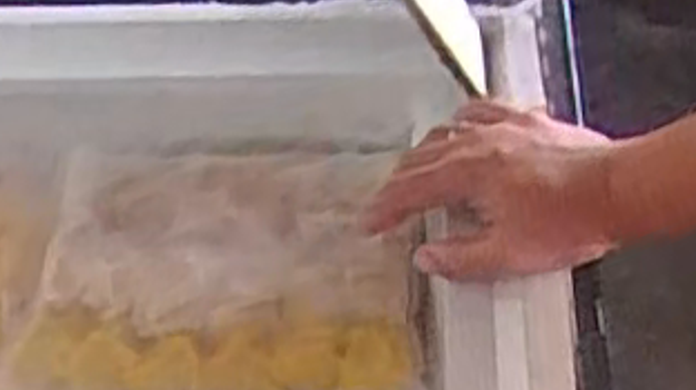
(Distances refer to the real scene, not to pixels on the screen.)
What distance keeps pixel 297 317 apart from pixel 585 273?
0.15 m

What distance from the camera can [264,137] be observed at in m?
0.78

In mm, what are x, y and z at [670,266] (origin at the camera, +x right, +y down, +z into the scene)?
(151, 34, 609)

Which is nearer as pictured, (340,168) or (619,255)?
(619,255)

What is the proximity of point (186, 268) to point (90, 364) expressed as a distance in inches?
2.98

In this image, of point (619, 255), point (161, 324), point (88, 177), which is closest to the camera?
point (619, 255)

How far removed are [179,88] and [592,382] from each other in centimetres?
32.8

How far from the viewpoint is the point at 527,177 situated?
0.62 meters

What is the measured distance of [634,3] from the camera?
1.92 meters

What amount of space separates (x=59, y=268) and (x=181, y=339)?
84 mm

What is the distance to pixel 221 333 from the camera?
2.200 ft

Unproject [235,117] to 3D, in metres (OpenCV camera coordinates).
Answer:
(-0.069, -0.048, 0.777)

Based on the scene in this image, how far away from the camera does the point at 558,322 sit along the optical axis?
600mm

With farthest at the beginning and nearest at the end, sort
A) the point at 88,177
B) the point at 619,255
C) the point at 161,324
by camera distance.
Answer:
1. the point at 88,177
2. the point at 161,324
3. the point at 619,255

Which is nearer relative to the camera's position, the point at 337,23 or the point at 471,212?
the point at 471,212

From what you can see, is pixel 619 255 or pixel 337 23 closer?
pixel 619 255

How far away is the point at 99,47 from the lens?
0.78 metres

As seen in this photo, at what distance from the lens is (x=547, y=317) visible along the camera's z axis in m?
0.60

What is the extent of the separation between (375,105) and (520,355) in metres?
0.23

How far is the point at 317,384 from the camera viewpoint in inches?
25.95

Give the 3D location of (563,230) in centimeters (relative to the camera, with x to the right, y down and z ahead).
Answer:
(10.2, 1.7, 61.3)

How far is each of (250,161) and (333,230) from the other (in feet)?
0.30

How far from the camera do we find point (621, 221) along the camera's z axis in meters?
0.61
